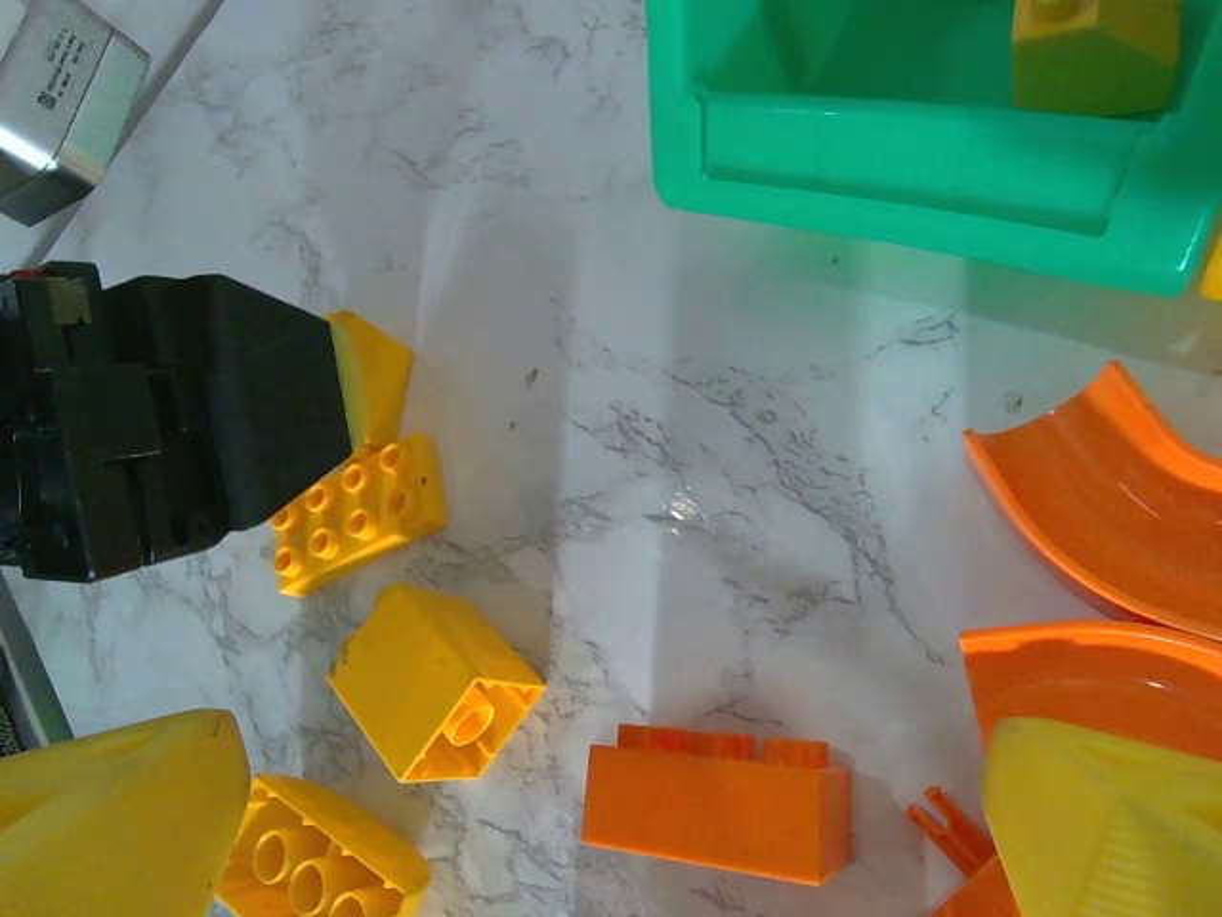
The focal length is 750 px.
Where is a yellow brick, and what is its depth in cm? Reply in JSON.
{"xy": [436, 677], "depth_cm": 17.9}
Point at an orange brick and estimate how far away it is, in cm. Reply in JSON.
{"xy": [716, 805], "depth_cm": 14.1}
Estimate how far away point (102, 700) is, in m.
0.284
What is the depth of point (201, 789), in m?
0.085
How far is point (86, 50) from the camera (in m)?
0.171
